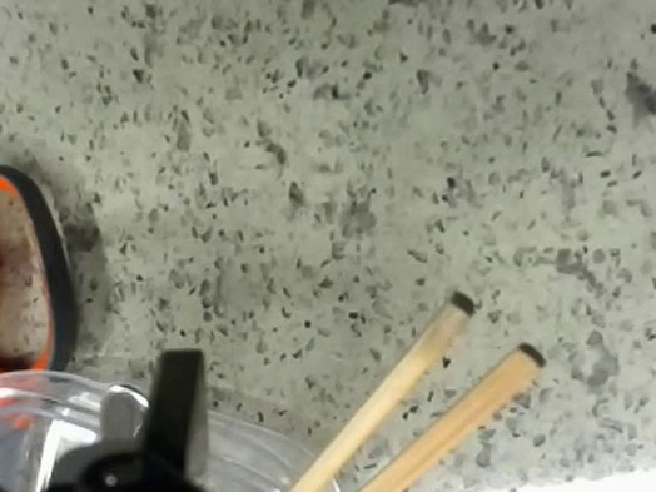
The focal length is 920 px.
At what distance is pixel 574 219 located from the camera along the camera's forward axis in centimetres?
25.2

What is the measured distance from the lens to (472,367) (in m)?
0.263

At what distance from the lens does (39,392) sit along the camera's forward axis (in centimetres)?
22.7

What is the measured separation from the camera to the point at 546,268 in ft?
0.837

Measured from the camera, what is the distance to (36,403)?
0.231 metres

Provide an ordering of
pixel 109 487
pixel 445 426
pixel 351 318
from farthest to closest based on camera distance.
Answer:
pixel 351 318 > pixel 445 426 > pixel 109 487

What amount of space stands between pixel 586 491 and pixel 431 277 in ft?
0.247

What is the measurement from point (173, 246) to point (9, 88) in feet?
0.230

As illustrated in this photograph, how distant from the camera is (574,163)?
9.84 inches

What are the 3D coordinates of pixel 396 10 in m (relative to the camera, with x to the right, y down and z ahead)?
(0.018, -0.064, 0.254)

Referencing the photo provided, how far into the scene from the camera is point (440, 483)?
0.884 ft

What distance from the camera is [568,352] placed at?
0.257 m

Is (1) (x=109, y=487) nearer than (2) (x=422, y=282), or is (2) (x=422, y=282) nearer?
(1) (x=109, y=487)

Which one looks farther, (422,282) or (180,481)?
(422,282)

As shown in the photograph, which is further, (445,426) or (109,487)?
(445,426)

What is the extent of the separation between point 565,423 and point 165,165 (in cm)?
13.8

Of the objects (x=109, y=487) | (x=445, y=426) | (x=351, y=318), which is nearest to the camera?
(x=109, y=487)

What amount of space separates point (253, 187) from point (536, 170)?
8.0cm

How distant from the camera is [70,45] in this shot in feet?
0.900

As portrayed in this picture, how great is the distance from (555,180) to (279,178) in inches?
3.02

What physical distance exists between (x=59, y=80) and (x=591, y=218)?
15.9 centimetres

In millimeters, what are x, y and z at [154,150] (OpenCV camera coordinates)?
(-52, -28, 273)

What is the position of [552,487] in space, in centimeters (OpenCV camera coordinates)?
(6.4, 7.0, 26.3)
